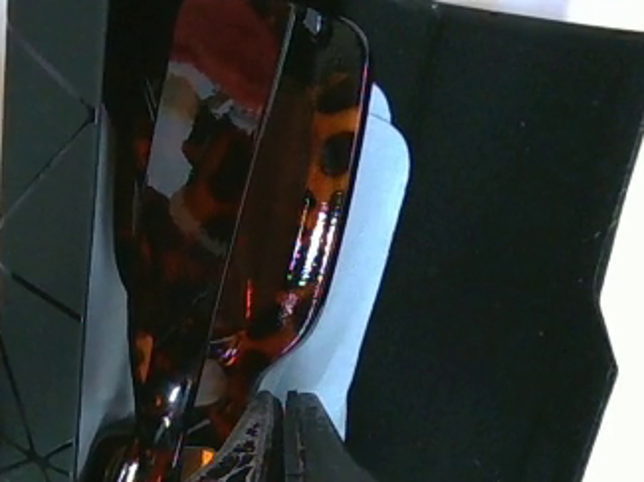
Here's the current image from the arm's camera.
Along the viewing direction, how far away is the black case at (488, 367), in inches? Return JSON.
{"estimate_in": 5.7}

teleop check: sideways distance from claw to the black case, in inches? Return JSON. Use signs: + is left.
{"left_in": -1.5}

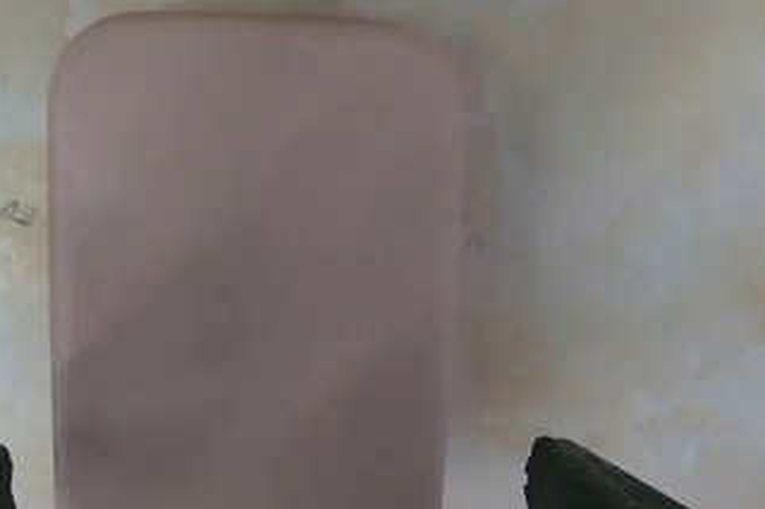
Along the viewing direction, how far away is the pink oblong hard case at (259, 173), in inches? Return JSON.
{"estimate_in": 6.0}

teleop check: sideways distance from claw to the pink oblong hard case, in inches? Return JSON. Positive means left.
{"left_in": 0.1}

